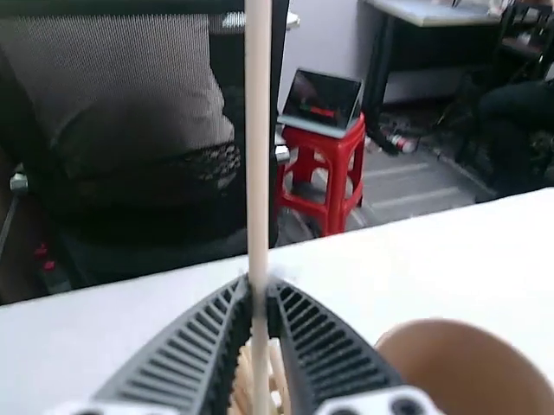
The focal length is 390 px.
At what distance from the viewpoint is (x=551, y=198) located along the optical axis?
1.842ft

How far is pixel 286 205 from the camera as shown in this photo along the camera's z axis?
4.548 ft

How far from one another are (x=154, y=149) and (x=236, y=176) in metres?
0.162

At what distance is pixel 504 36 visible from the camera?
4.869 feet

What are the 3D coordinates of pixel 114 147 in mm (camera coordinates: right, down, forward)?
(-272, -102, 658)

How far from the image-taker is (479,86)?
66.63 inches

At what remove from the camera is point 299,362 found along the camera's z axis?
0.300ft

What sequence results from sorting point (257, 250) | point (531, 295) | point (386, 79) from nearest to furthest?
1. point (257, 250)
2. point (531, 295)
3. point (386, 79)

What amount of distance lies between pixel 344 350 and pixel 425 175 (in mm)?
1718

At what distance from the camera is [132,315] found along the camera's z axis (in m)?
0.395

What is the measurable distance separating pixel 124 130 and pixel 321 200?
94.0 cm

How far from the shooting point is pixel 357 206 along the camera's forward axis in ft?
4.936

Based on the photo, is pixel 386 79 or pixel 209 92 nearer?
pixel 209 92

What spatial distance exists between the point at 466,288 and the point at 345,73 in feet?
5.418

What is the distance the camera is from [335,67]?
186.1 cm

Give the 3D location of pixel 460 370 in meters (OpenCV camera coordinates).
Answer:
(0.094, 0.083, 0.201)

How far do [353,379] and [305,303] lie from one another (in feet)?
0.100

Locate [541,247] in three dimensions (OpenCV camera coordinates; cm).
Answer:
(32.4, 4.9, 48.0)

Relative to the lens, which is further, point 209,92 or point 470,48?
point 470,48

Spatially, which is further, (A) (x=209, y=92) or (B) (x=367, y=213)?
(B) (x=367, y=213)

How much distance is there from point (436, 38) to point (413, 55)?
120mm

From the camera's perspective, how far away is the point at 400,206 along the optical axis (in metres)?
1.511

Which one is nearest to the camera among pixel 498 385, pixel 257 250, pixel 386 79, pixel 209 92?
pixel 257 250
